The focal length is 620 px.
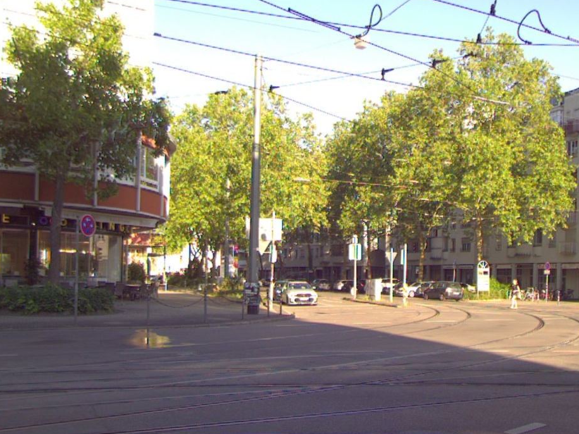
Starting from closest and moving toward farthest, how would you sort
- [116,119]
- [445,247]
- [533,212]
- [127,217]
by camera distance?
[116,119] < [127,217] < [533,212] < [445,247]

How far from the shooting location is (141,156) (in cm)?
3057

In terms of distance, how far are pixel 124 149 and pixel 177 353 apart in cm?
1555

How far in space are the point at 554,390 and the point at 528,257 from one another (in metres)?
59.9

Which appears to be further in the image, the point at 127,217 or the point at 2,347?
the point at 127,217

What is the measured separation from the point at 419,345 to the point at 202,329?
20.0 ft

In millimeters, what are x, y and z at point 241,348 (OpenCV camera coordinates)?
(-910, 2431, 11838)

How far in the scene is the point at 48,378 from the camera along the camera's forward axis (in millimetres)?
8352

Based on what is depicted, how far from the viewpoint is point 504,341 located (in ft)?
45.0

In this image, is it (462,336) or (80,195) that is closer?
(462,336)

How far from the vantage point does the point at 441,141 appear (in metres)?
52.4

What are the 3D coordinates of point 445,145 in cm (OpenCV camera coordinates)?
(1293, -564, 5132)

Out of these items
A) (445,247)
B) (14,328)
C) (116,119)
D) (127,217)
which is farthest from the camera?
(445,247)

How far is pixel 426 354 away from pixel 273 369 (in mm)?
3470

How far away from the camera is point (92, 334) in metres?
14.6

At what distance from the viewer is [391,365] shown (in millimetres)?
9814

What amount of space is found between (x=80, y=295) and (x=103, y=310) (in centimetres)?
95

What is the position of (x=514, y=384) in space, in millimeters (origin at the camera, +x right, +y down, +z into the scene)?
(3028, 2169, 8067)

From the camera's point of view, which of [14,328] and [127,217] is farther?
[127,217]

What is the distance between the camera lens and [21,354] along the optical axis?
1061 centimetres

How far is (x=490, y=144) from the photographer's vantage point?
44968mm

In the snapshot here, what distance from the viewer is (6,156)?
24.2 metres

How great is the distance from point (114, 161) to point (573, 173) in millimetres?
47924
